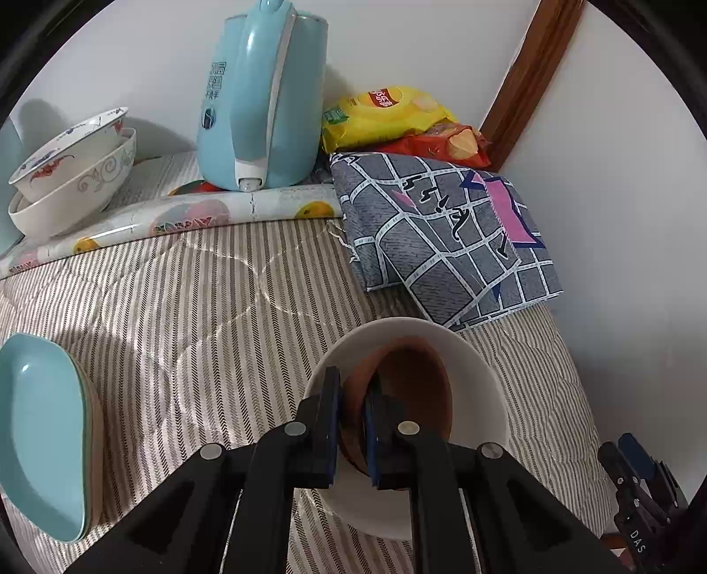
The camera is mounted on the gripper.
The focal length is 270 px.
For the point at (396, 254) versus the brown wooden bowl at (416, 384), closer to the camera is the brown wooden bowl at (416, 384).
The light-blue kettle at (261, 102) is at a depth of 140 mm.
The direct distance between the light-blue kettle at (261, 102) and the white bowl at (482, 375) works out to 233 mm.
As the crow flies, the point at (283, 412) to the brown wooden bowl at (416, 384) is 89 mm.
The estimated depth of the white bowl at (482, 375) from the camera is 151 mm.
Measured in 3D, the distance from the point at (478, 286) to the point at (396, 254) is 73 mm.
